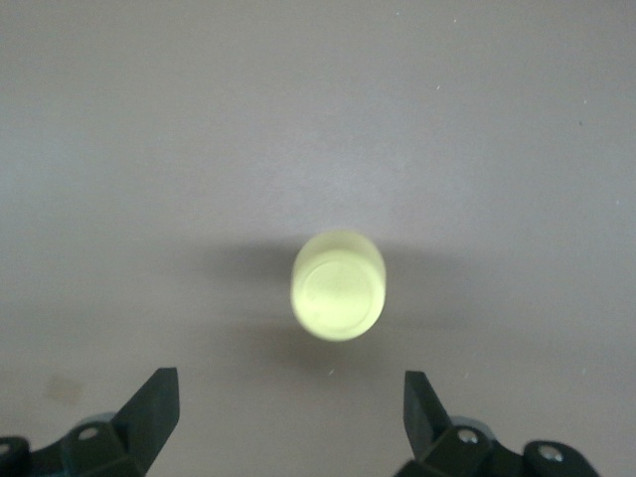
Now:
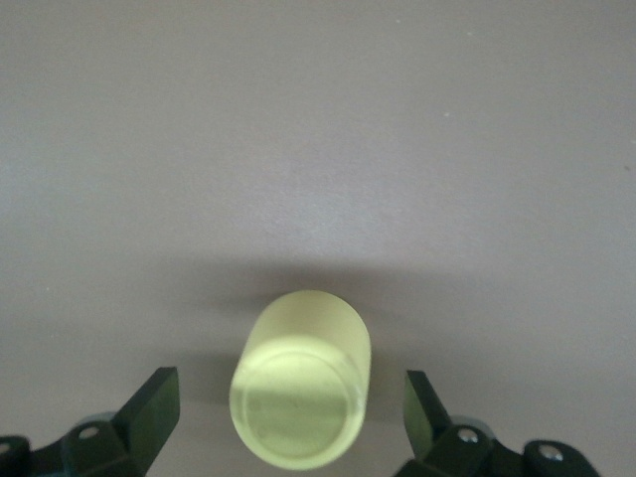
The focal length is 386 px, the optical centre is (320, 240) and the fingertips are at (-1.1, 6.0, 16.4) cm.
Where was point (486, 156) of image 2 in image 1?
[470, 119]
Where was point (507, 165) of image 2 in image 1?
[487, 125]
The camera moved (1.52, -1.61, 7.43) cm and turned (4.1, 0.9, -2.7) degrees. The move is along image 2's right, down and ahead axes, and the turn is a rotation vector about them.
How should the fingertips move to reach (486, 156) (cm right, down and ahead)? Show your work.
Match in image 1: (470, 119)
Lens distortion: small
Corrected for the turn = (470, 119) rotated by (-4.1, -0.9, 2.7) degrees = (465, 156)
Disparity in x = 465 − 486 = -21 px
Pixels from centre = 465 − 320 = 145 px
Depth = (focal length × move right − pixels from centre × move ahead) ÷ disparity = (386 × 1.52 − 145 × 7.43) ÷ (-21) = (586.72 − 1077.35) ÷ (-21) = -490.63 ÷ (-21) = 23.4 cm
Right of the camera = (x − centre x) × depth ÷ focal length = (486 − 320) × 23.4 ÷ 386 = 10.1 cm
Down from the camera = (y − centre y) × depth ÷ focal length = (156 − 240) × 23.4 ÷ 386 = -5.1 cm
From the fingertips = (right, down, depth) − fingertips = (10.1, -5.1, 23.4) − (-1.1, 6.0, 16.4) = (11.2, -11.1, 7.0) cm
Is that point where the fingertips would close? no
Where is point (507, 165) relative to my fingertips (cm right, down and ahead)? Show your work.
Match in image 1: (487, 125)
Lens distortion: small
Corrected for the turn = (487, 125) rotated by (-4.1, -0.9, 2.7) degrees = (481, 163)
Disparity in x = 481 − 507 = -26 px
Pixels from centre = 481 − 320 = 161 px
Depth = (focal length × move right − pixels from centre × move ahead) ÷ disparity = (386 × 1.52 − 161 × 7.43) ÷ (-26) = (586.72 − 1196.23) ÷ (-26) = -609.51 ÷ (-26) = 23.4 cm
Right of the camera = (x − centre x) × depth ÷ focal length = (507 − 320) × 23.4 ÷ 386 = 11.3 cm
Down from the camera = (y − centre y) × depth ÷ focal length = (165 − 240) × 23.4 ÷ 386 = -4.5 cm
From the fingertips = (right, down, depth) − fingertips = (11.3, -4.5, 23.4) − (-1.1, 6.0, 16.4) = (12.4, -10.5, 7.0) cm
Is that point where the fingertips would close? no
